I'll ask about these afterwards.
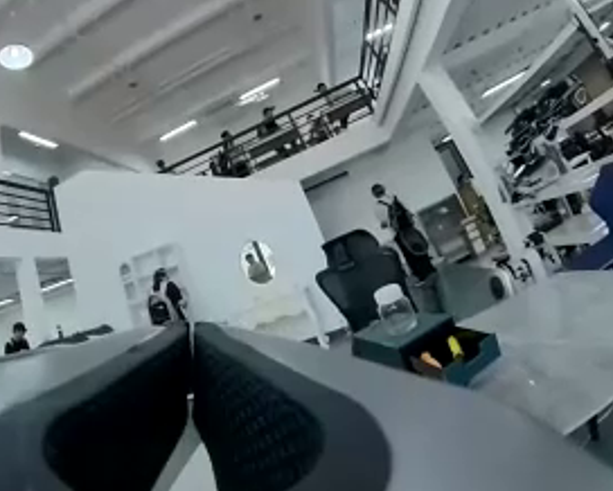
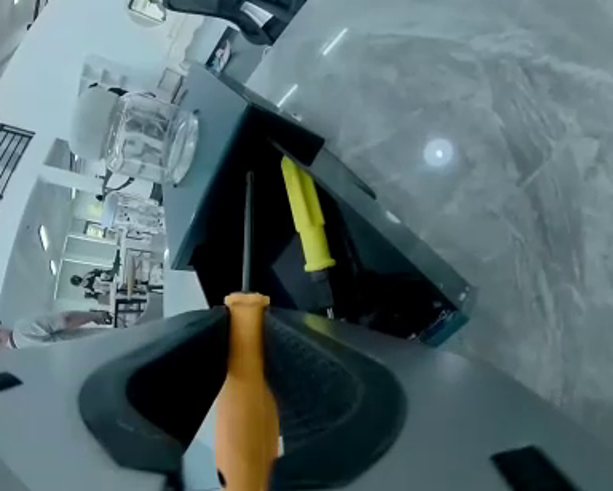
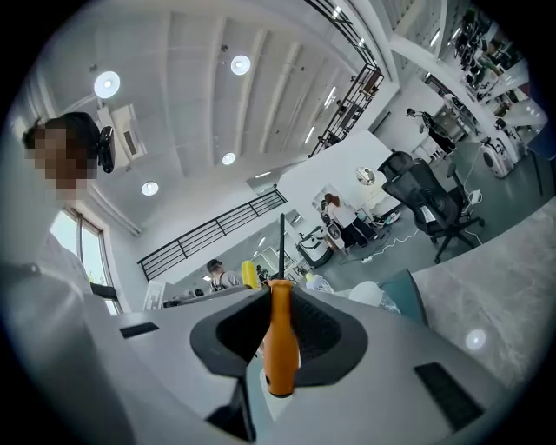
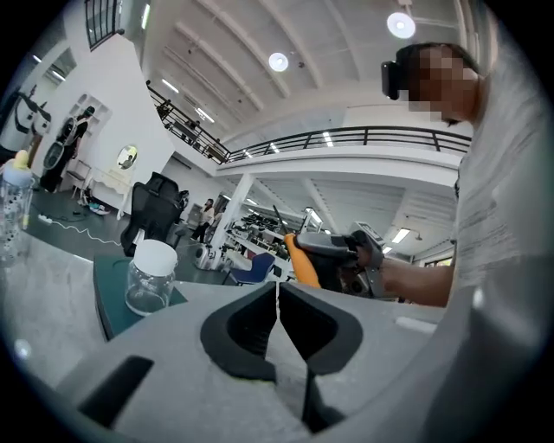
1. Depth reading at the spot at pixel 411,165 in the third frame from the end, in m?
Roughly 0.21 m.
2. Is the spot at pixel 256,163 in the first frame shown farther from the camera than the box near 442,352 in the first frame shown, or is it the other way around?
The spot at pixel 256,163 in the first frame shown.
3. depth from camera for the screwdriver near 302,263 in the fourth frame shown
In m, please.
Roughly 0.17 m.
